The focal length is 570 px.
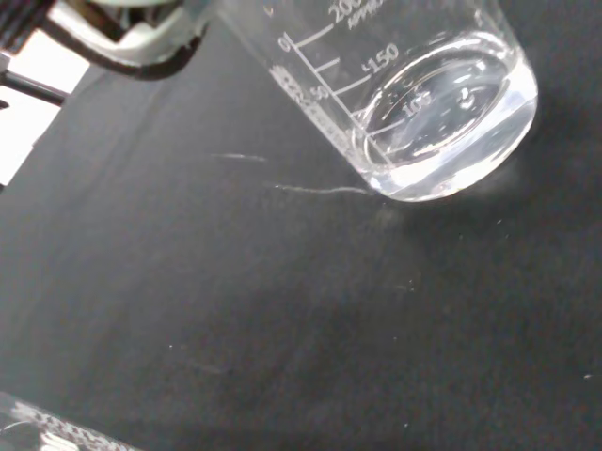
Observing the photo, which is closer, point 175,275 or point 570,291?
point 570,291

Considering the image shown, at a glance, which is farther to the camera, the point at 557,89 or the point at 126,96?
the point at 126,96

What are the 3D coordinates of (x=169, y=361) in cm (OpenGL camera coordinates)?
(-5.4, -5.5, -23.4)

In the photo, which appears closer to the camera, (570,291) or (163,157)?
(570,291)

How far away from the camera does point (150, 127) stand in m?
0.419

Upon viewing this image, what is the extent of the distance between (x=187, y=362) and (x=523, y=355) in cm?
13.2

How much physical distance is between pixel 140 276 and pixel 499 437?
20.6 cm

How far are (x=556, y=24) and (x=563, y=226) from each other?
0.294ft

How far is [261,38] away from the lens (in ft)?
0.518

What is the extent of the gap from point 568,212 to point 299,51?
8.5cm

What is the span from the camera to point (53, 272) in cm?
37.3

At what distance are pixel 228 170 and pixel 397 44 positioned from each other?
16.1cm

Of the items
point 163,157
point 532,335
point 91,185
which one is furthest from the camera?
point 91,185

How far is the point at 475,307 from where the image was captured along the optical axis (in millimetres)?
158

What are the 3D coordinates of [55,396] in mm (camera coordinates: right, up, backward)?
(-118, -81, -276)

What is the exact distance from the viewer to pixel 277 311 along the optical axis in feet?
0.687

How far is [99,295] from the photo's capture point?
1.020ft

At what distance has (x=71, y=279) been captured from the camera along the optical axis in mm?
348

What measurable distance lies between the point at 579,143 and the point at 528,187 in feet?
0.063

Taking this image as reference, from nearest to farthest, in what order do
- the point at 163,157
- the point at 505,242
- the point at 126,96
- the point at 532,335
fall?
1. the point at 532,335
2. the point at 505,242
3. the point at 163,157
4. the point at 126,96

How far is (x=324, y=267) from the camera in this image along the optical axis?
20.7 cm

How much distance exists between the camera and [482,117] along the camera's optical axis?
6.87 inches

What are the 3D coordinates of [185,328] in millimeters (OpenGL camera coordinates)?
(-49, -43, -240)
